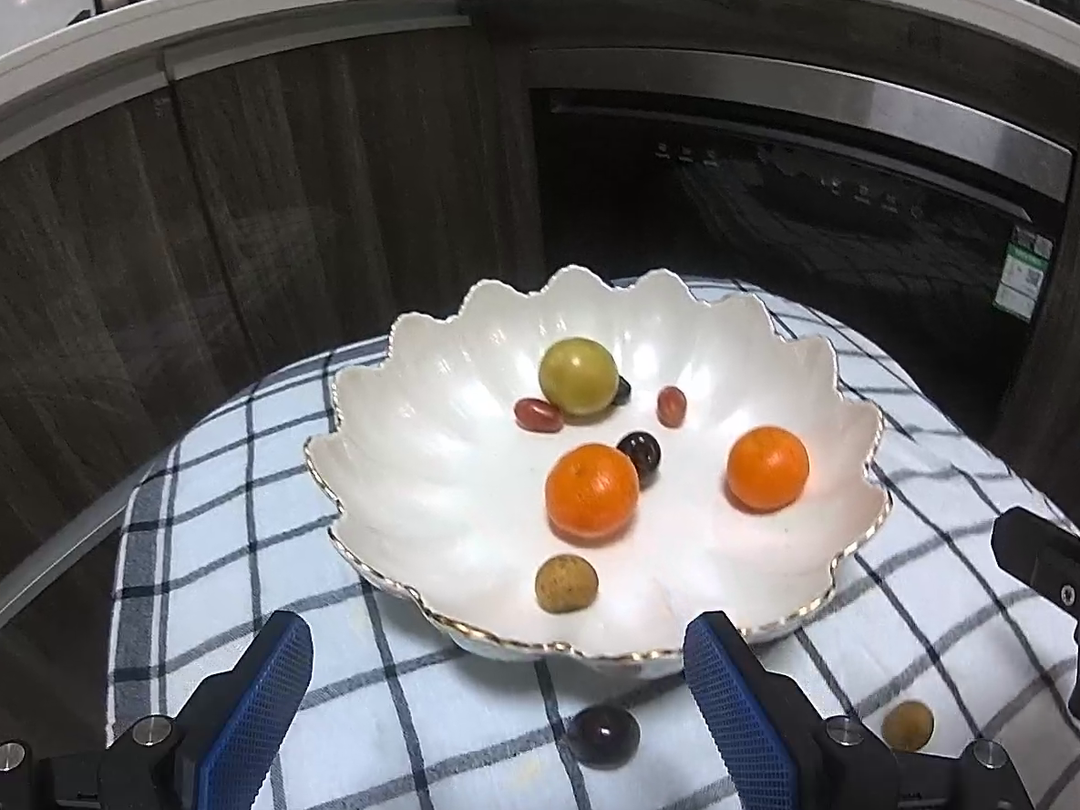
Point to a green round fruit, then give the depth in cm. (578, 373), 31.9 cm
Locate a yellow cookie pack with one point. I'd need a view that shows the yellow cookie pack, and this one doesn't.
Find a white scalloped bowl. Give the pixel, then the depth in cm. (412, 487), 29.9 cm
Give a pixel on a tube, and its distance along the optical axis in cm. I can't tell, because I don't see any tube.
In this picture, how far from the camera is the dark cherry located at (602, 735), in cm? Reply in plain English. 19.0 cm or so.
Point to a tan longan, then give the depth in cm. (565, 582), 23.4 cm
